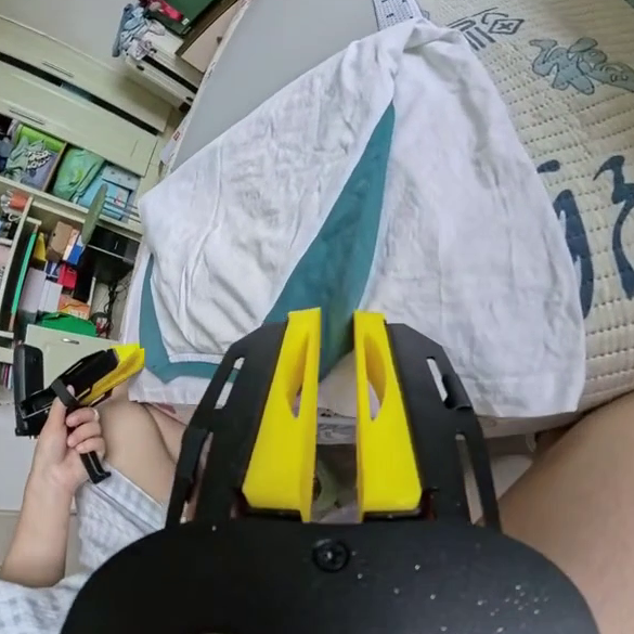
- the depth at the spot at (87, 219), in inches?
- 69.1 inches.
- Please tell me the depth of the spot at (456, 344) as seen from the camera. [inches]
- 7.3 inches.
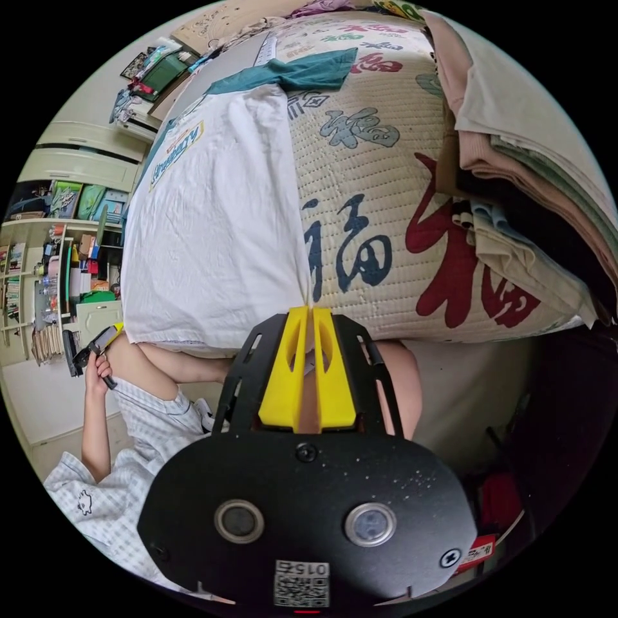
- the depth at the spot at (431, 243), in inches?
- 6.1 inches.
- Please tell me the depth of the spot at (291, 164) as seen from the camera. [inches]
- 7.7 inches.
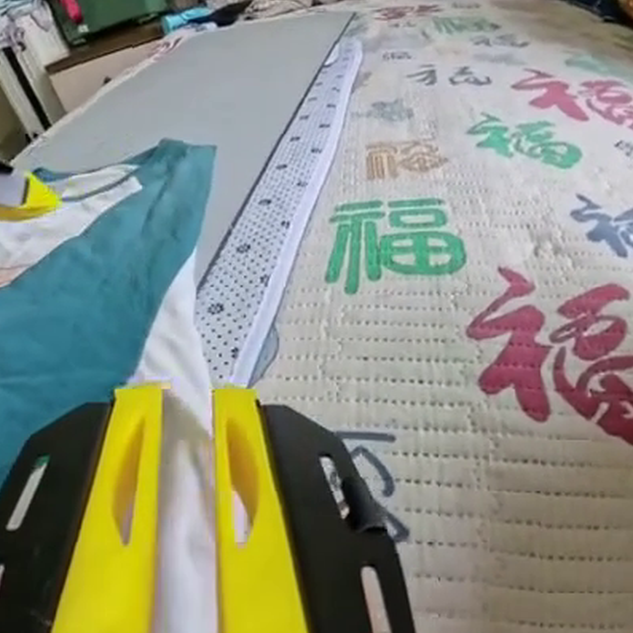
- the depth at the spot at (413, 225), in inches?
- 15.2 inches.
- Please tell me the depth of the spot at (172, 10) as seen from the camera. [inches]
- 73.4 inches.
